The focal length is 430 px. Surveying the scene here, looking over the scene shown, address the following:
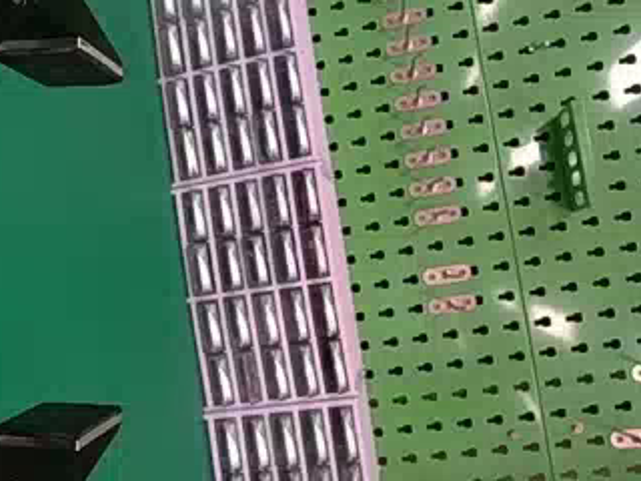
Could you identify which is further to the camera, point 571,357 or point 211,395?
point 571,357

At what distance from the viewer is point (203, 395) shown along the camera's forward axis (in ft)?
2.073

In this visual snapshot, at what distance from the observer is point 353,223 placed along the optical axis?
0.751 m

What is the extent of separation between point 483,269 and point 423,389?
22.6cm

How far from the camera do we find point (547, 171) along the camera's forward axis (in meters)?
0.698

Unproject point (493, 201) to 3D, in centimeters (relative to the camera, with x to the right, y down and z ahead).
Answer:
(28.8, -6.5, 71.1)

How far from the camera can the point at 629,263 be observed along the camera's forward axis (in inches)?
26.41

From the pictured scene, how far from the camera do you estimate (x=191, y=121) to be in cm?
64.5

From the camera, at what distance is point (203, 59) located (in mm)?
644

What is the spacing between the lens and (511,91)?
2.334 feet

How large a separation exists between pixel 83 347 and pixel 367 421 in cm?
45.5

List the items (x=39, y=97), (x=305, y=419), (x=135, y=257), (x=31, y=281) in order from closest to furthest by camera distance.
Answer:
1. (x=31, y=281)
2. (x=39, y=97)
3. (x=135, y=257)
4. (x=305, y=419)

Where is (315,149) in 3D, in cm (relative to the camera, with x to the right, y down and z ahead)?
(-0.7, -12.9, 61.5)

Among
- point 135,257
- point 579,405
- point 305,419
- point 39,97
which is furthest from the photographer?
point 579,405

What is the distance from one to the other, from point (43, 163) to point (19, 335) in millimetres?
163

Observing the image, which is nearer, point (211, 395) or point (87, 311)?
point (87, 311)

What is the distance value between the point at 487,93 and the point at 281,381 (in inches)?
22.43

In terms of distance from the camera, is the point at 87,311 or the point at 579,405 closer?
the point at 87,311

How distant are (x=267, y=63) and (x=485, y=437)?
0.684 m

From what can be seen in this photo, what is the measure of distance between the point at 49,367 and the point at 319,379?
1.085 feet

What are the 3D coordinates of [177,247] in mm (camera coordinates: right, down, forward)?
(-208, 10, 637)

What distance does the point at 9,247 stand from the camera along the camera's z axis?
0.368 m

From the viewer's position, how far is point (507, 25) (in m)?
0.716
